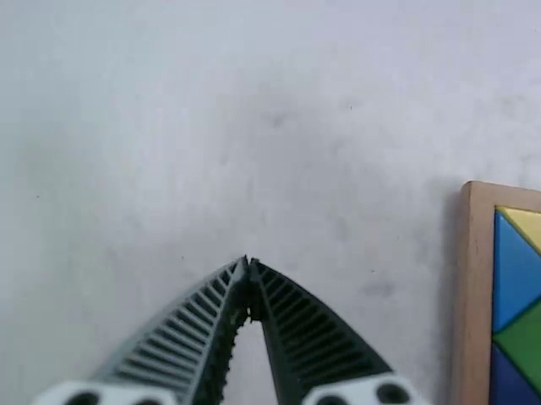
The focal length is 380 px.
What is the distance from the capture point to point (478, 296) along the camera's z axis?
145mm

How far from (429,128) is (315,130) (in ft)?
0.17

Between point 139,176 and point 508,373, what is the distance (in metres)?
0.16

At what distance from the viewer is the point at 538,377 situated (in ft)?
0.44

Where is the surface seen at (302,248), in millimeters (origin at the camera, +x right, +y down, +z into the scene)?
(13, 19, 159)

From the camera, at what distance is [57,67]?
0.19 meters

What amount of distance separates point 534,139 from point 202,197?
15.0 cm

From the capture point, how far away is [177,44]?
0.19 metres

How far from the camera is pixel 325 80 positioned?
0.18 metres

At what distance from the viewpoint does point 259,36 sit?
0.19 m

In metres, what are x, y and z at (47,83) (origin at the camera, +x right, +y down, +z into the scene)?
(-0.109, -0.058, 0.188)

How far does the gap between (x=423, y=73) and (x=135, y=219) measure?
0.15 m

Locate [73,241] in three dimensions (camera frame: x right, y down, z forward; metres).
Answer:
(-0.083, 0.016, 0.163)

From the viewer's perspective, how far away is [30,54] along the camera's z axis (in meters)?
0.19

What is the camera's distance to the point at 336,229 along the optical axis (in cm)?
16.1

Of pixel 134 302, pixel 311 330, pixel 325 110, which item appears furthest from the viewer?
pixel 325 110

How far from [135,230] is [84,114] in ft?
0.21

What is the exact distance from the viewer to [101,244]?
0.532ft

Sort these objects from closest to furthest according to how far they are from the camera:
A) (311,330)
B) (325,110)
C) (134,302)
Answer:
(311,330) < (134,302) < (325,110)

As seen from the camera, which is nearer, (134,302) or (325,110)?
(134,302)

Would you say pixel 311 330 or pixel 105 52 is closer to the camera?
pixel 311 330

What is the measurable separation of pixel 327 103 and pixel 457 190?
2.73 inches

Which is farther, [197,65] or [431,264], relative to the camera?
[197,65]
